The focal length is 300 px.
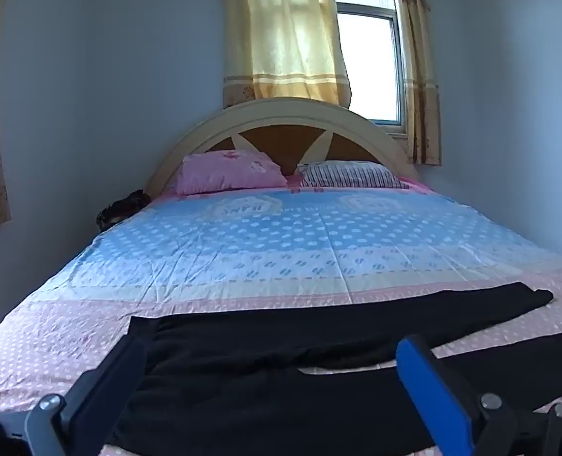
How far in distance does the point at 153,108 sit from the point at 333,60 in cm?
129.3

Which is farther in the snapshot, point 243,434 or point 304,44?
point 304,44

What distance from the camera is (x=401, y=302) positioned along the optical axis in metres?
0.532

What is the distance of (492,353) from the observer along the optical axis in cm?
35.9

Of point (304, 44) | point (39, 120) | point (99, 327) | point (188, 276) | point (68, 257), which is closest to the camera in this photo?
point (99, 327)

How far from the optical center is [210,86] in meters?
1.875

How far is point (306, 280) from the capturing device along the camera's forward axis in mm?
643

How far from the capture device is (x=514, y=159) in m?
1.613

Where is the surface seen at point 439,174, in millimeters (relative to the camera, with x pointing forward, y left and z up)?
(2082, -1224, 433)

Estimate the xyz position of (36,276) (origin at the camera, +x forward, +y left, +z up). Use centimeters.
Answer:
(127.5, 138.0, -24.2)

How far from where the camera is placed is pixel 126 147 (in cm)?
193.0

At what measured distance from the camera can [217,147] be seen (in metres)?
1.951

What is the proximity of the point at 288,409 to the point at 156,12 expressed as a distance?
2433 mm

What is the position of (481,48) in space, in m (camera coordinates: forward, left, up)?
(1.684, -1.596, 1.464)

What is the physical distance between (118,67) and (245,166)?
130.4cm

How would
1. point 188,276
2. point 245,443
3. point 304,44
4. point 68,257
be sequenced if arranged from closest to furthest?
point 245,443
point 188,276
point 68,257
point 304,44

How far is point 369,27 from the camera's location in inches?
74.32

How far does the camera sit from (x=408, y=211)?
3.833 ft

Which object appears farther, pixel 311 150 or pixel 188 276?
pixel 311 150

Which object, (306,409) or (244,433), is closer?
(244,433)

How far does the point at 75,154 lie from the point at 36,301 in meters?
1.634

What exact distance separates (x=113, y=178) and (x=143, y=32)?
113.4 centimetres

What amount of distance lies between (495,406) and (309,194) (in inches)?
57.19
